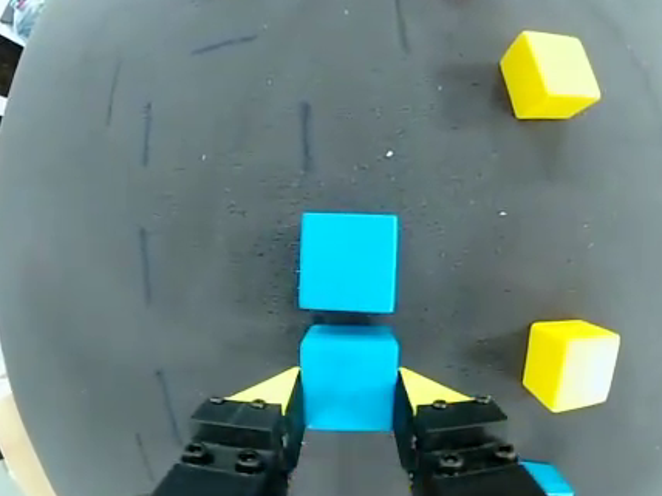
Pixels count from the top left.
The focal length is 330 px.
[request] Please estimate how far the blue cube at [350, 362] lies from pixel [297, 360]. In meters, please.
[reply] Just about 0.042 m.
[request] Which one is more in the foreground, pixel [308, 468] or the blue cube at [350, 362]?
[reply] The blue cube at [350, 362] sits closer.
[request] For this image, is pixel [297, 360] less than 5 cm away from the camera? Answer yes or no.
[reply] No.
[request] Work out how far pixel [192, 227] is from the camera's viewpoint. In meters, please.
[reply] The depth is 0.136 m.
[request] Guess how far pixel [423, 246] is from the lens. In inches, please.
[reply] It's about 4.9 in away.
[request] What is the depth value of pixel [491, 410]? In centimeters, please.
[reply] Approximately 7.1 cm.
